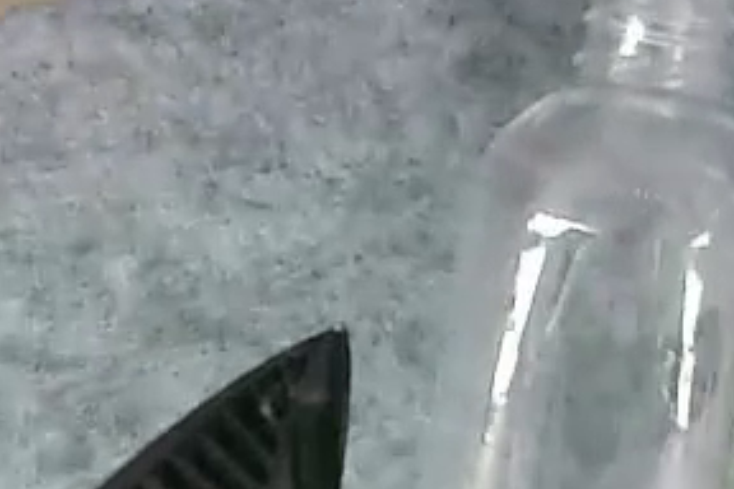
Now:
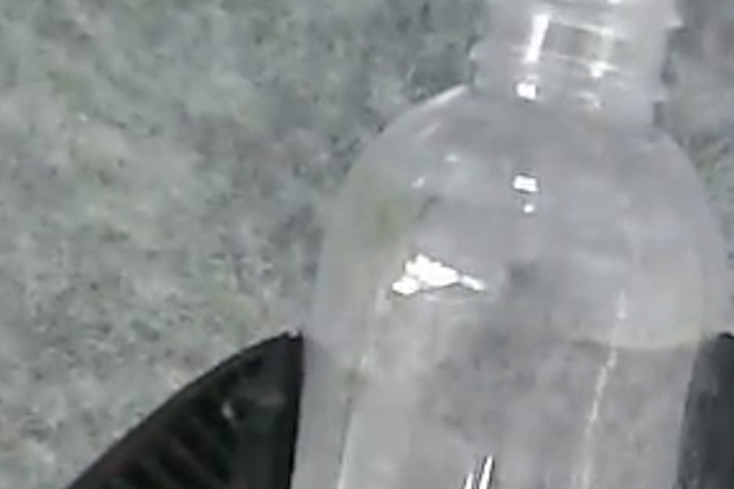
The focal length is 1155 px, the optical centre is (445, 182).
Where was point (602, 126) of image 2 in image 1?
moved
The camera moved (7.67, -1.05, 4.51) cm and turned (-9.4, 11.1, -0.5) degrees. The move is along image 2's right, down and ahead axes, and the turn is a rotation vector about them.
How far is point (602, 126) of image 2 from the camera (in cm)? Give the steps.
In image 1: it moved, so can't triangulate
Estimated depth ≈ 13.6 cm
